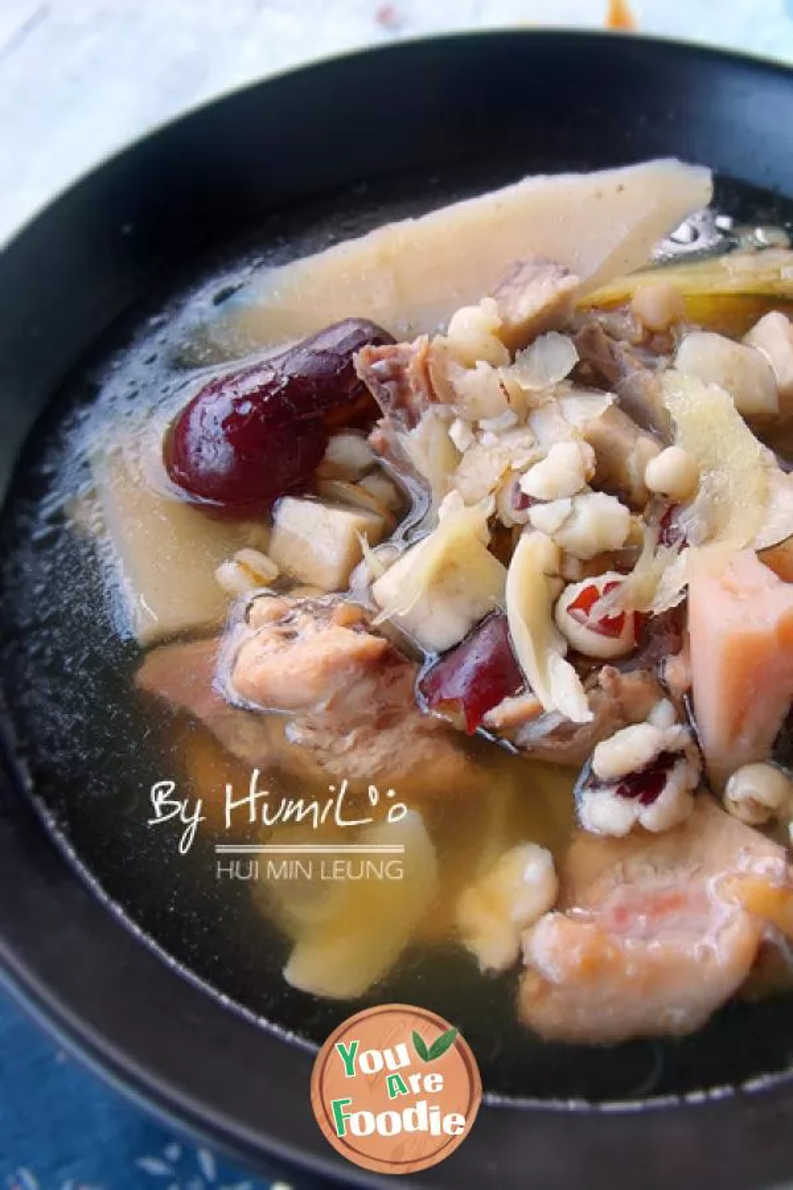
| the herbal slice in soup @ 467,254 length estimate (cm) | 7 |
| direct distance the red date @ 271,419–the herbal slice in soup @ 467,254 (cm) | 4 |
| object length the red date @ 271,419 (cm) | 3 |
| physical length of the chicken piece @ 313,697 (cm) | 4 |
